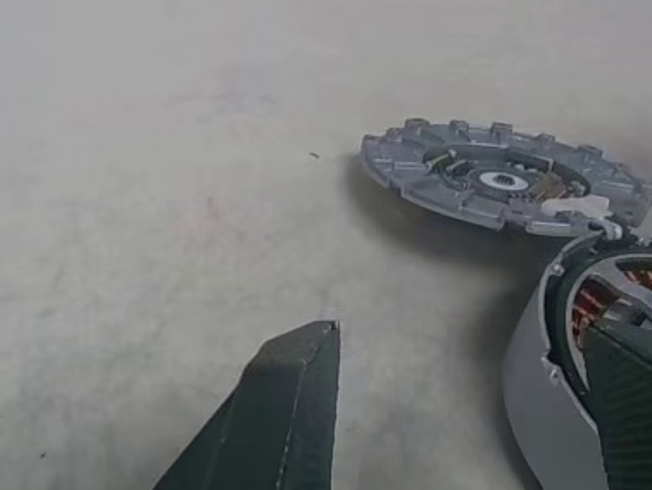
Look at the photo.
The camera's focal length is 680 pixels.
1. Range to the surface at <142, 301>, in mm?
155 mm
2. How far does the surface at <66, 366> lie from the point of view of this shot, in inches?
5.5 in
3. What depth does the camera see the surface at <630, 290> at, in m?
0.154 m
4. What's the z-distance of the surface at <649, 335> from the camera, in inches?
3.5 in
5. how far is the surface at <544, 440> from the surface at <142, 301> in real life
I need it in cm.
9.1 cm
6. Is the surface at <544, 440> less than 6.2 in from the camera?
Yes
